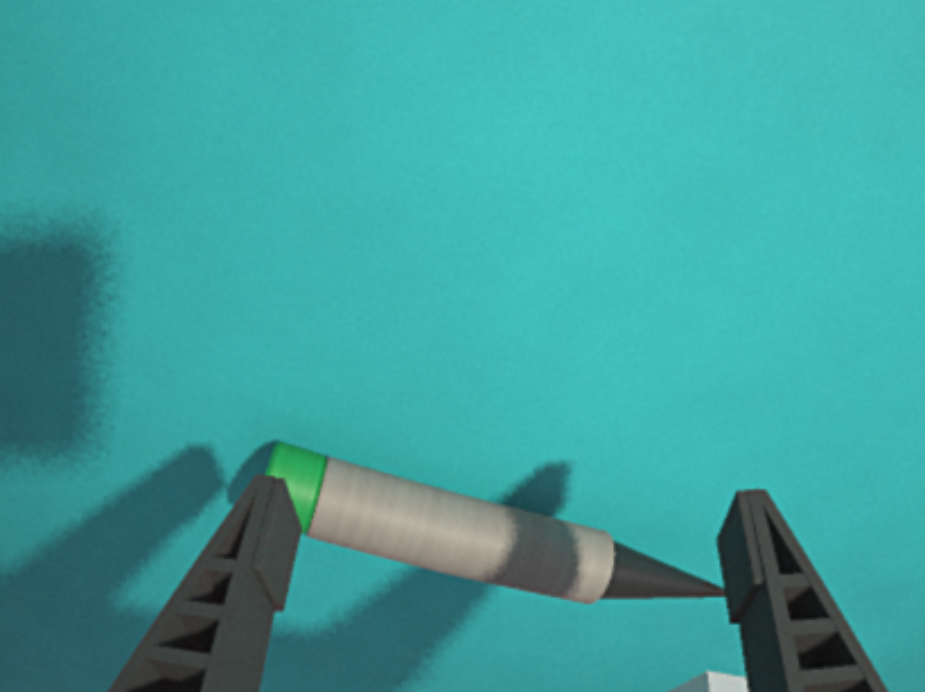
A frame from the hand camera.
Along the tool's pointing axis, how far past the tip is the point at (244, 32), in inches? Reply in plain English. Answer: The remaining forward travel before the fingers are even with the point at (244, 32) is 1.4 inches.
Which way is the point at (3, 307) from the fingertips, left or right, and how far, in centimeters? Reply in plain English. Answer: The side-to-side move that centers the gripper on the point at (3, 307) is 10.9 centimeters left.
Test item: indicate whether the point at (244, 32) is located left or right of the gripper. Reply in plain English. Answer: Compared with the jaws, the point at (244, 32) is off to the left.
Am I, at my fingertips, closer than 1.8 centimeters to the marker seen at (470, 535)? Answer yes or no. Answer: No
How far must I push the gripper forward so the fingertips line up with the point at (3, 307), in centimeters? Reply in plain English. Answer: The gripper's remaining advance to be level with the point at (3, 307) is 3.5 centimeters.
